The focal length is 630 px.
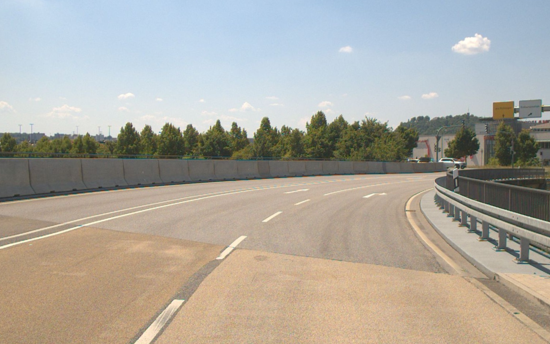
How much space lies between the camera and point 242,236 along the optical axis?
41.8ft

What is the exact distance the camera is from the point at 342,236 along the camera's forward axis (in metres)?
13.5

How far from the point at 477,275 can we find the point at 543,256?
3.20 ft

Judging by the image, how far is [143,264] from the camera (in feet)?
30.4

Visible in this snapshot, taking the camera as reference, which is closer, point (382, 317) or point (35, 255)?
point (382, 317)

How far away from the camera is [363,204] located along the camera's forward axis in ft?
75.7

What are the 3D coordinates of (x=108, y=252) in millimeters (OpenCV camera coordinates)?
(-2660, 1223, 10231)

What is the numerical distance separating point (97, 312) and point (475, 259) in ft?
20.3

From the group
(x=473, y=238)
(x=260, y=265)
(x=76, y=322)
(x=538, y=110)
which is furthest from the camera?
(x=538, y=110)

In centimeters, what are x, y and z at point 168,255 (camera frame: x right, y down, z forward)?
(-169, 126, 1015)

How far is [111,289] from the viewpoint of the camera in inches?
293

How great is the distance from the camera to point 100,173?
25.4 metres

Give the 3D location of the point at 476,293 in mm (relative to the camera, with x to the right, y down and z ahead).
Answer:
(2459, 1414, 7725)

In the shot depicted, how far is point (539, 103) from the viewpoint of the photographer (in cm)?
7362

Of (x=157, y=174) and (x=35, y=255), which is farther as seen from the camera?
(x=157, y=174)

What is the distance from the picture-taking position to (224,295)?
24.0 ft

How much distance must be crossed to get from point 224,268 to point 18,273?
107 inches

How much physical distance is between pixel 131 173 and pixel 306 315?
897 inches

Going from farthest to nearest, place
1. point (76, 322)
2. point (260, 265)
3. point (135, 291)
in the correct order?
point (260, 265)
point (135, 291)
point (76, 322)

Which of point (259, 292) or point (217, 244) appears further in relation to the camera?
point (217, 244)

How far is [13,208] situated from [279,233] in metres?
7.79

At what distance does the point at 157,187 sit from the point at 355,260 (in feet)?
65.2

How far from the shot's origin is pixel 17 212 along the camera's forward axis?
618 inches
